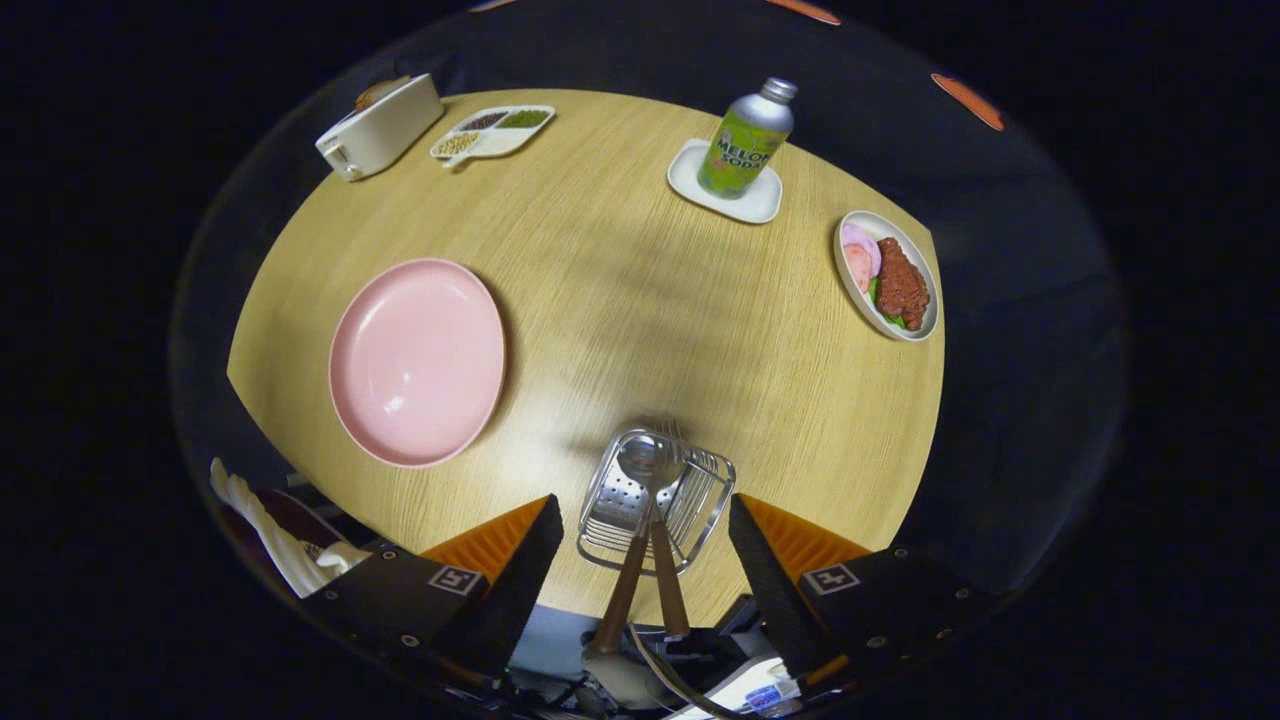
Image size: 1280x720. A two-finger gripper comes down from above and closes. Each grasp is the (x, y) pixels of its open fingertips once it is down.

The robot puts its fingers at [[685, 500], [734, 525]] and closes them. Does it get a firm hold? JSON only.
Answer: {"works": true}

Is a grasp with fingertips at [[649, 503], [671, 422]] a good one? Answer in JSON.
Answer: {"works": true}

